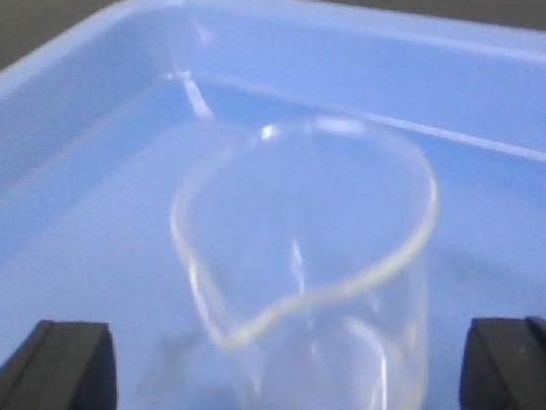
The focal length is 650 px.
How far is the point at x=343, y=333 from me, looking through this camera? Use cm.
16.6 cm.
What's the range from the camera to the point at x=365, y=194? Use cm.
18.5 cm.
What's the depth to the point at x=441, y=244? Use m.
0.184 m.
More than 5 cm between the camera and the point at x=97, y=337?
Yes.
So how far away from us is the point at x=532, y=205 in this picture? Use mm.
189 mm.
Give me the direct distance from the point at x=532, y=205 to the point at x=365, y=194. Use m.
0.050 m.
